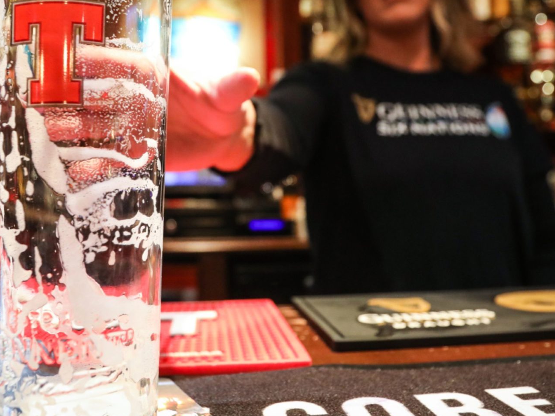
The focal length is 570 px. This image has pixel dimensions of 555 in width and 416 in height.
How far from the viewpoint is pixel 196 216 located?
2.25 meters

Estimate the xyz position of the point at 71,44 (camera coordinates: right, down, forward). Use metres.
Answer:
(-0.10, -0.08, 0.27)

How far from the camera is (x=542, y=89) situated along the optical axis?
107 inches

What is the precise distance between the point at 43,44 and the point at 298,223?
211 cm

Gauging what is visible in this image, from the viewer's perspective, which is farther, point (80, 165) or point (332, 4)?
point (332, 4)

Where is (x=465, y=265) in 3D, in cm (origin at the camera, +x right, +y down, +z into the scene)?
(39, 12, 119)

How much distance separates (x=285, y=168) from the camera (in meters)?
1.03

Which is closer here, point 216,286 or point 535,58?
point 216,286

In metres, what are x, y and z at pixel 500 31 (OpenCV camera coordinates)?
(1.06, -0.84, 2.68)

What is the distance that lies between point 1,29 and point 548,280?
1.24 meters

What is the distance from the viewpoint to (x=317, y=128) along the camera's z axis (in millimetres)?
1250

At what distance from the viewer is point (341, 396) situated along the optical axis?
14.7 inches

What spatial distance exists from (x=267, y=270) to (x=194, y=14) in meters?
1.29

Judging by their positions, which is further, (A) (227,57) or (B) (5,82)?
(A) (227,57)

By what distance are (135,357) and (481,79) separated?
137cm

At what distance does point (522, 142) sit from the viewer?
4.57 ft

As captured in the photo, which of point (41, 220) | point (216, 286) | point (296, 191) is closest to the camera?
point (41, 220)

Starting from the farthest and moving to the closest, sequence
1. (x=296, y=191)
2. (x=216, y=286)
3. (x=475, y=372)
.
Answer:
(x=296, y=191)
(x=216, y=286)
(x=475, y=372)

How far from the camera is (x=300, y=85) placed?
1.25 metres

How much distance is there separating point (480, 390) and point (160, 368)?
0.77 feet

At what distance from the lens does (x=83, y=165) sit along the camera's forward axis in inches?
10.7

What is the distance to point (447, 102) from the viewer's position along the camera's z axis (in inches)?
52.4

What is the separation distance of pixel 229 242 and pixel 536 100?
165 centimetres
